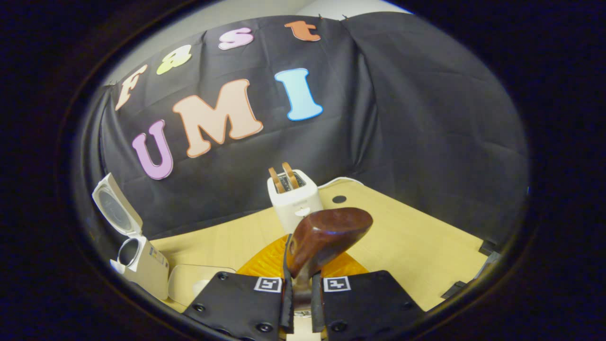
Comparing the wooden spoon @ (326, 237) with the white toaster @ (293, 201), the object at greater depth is the white toaster.
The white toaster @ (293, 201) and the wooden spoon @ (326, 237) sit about 28.6 cm from each other.
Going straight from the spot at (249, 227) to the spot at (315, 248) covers 51.5 cm.
